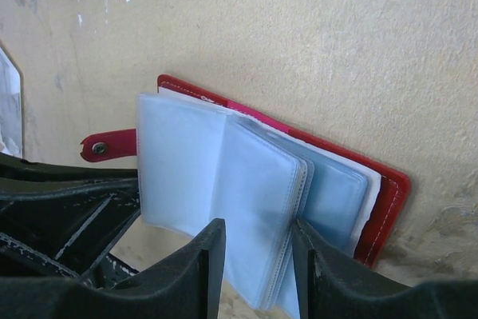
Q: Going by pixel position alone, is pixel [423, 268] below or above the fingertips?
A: Below
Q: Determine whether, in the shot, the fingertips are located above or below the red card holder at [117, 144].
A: Below
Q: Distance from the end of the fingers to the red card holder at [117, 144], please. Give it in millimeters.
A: Approximately 117 mm
